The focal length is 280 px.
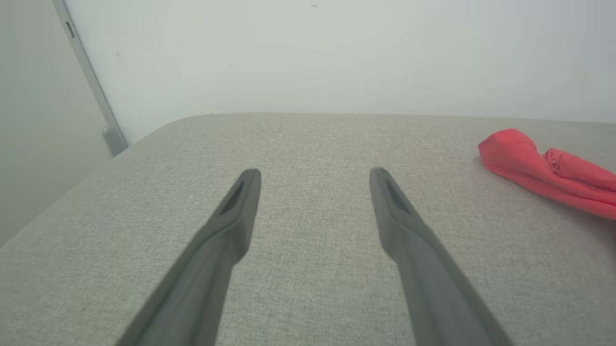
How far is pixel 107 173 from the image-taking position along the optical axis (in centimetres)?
38.6

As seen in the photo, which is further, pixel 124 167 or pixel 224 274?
pixel 124 167

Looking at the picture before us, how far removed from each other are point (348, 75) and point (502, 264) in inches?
20.29

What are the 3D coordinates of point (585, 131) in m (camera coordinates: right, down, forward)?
(0.404, -0.059, 0.362)

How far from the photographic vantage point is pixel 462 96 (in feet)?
1.96

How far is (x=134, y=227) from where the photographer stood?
0.28 m

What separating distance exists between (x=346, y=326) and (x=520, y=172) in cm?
22.7

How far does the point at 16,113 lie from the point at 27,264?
527 millimetres

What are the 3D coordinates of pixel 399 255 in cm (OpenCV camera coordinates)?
(2.6, 2.4, 7.9)

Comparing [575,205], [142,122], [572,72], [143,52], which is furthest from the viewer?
[142,122]

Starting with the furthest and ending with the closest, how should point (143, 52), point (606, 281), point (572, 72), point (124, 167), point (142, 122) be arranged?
point (142, 122)
point (143, 52)
point (572, 72)
point (124, 167)
point (606, 281)

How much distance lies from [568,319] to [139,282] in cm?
31.6

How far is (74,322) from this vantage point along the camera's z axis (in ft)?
0.69

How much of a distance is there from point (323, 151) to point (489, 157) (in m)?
0.19

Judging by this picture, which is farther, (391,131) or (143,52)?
(143,52)

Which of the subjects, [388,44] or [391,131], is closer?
[391,131]

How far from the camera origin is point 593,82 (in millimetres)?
523

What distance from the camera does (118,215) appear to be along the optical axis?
0.30 m

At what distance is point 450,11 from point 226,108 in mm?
568

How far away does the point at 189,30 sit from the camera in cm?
63.4

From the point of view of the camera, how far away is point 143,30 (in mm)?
654

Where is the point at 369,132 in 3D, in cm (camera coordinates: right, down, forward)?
(9.1, -6.0, 40.2)

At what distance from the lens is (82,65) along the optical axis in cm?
70.9
